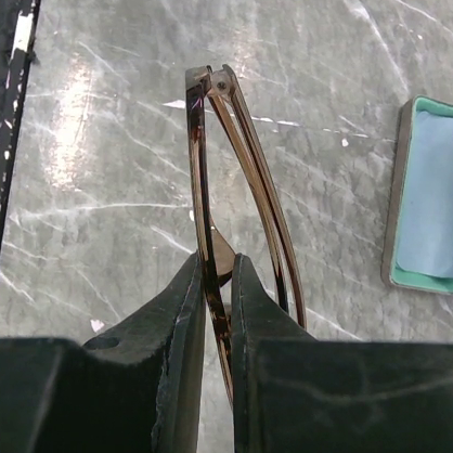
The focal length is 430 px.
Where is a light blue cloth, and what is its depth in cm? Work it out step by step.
Position in the image: (447, 145)
Endpoints: (429, 275), (451, 118)
Span in the image = √((451 - 429)² + (275 - 118)²) = 159 px
Actual span ≈ 13.8 cm
Distance = focal length × actual span / span in the image = 430 × 13.8 / 159 = 37.3 cm
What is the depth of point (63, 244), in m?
0.309
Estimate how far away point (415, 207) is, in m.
0.359
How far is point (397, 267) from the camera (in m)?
0.352
